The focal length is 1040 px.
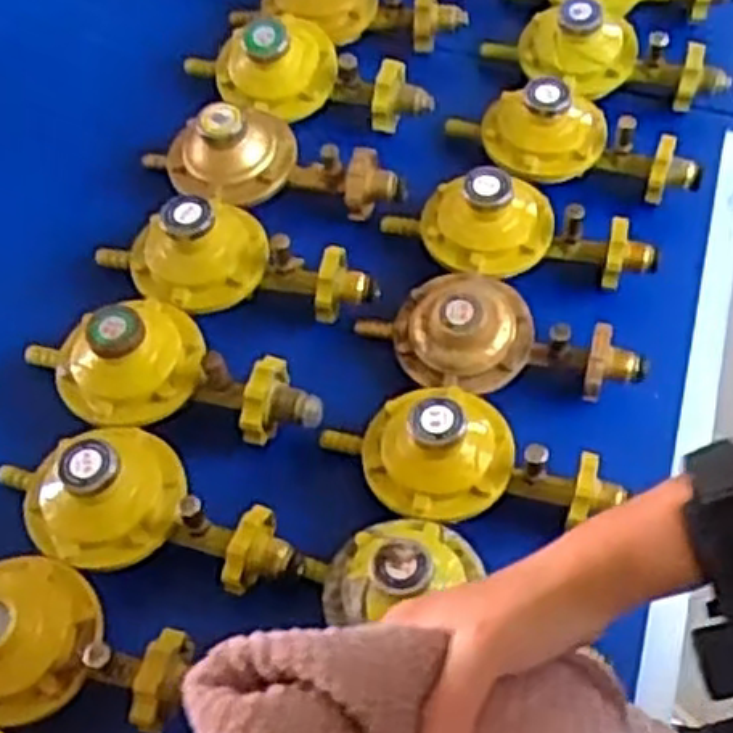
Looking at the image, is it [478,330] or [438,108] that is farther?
[438,108]

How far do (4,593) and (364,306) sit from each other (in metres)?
0.270

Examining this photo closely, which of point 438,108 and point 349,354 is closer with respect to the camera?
point 349,354

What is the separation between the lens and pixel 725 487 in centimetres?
37.0

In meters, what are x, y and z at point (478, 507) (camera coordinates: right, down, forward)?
(0.061, 0.077, 0.564)

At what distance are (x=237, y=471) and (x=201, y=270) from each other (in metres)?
0.123

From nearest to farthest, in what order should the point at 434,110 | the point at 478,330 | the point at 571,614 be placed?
the point at 571,614
the point at 478,330
the point at 434,110

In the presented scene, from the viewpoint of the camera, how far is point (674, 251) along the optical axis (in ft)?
2.194

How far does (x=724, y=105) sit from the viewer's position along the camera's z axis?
770 millimetres

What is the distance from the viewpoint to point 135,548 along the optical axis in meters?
0.550

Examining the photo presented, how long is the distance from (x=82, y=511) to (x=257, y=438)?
0.106 metres

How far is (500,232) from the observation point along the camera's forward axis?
2.142ft

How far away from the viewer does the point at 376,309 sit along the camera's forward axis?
0.655m

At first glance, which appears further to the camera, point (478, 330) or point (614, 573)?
point (478, 330)

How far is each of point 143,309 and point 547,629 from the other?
32.3cm

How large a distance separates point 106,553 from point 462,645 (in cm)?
24.0

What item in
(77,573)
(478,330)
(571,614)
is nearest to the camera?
(571,614)

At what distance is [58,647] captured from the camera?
1.682ft

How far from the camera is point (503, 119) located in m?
0.713

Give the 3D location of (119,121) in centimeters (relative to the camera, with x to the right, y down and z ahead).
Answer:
(-18.3, -18.2, 80.0)

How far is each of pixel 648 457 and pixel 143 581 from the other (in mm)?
313

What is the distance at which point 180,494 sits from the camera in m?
0.559

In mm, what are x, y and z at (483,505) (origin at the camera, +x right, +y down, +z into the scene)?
(64, 76, 565)
